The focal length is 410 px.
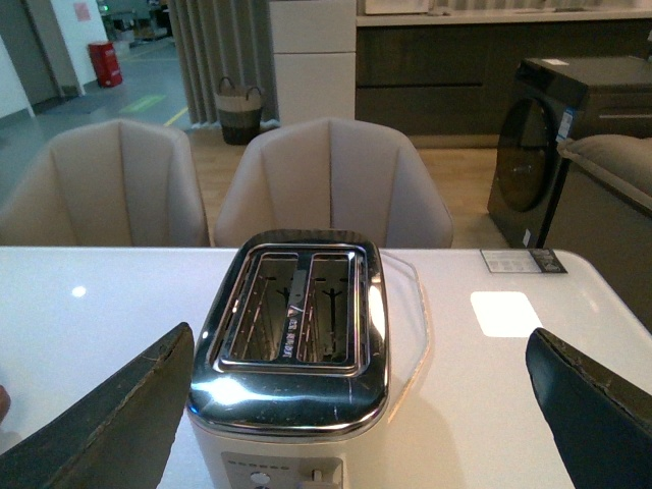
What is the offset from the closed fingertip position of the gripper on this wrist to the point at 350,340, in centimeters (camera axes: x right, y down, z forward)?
(1.1, 4.7, 20.9)

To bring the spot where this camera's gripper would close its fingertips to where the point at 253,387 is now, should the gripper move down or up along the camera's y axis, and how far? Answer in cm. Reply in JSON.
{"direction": "down", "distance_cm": 7.2}

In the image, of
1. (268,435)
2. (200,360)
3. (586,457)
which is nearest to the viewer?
(586,457)

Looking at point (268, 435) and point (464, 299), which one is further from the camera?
point (464, 299)

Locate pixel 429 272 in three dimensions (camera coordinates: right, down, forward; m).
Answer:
(0.178, 0.040, 0.702)

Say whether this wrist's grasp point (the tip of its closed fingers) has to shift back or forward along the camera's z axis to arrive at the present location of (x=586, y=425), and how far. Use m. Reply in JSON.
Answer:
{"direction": "back", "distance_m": 0.020}

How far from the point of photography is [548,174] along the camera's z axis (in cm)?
169.5

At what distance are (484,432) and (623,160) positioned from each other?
3.931ft

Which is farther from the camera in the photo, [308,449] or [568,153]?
[568,153]

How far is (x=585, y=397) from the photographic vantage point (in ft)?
0.262

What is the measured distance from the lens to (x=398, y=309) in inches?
24.19

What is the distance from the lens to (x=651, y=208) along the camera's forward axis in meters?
1.130

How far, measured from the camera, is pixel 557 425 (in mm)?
89

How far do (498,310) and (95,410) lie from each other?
0.630 meters

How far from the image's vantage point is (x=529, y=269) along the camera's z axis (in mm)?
696

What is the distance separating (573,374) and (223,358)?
0.258 meters

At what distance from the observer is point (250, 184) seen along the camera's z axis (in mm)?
850

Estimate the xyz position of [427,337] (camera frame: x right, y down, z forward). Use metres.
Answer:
(0.140, 0.123, 0.562)

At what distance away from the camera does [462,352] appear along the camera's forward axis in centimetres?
54.6

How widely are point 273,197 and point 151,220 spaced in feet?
1.021

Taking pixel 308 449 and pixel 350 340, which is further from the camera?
pixel 350 340

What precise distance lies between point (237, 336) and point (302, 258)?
0.117m

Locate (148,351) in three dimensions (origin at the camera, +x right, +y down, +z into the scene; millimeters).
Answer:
(-38, 22, 86)

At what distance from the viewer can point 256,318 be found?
36.2 centimetres

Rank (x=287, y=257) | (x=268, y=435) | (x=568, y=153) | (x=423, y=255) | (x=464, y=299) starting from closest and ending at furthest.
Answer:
(x=268, y=435), (x=287, y=257), (x=464, y=299), (x=423, y=255), (x=568, y=153)

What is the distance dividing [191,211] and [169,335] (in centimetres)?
82.7

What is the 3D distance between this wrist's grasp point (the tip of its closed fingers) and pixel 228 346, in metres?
0.231
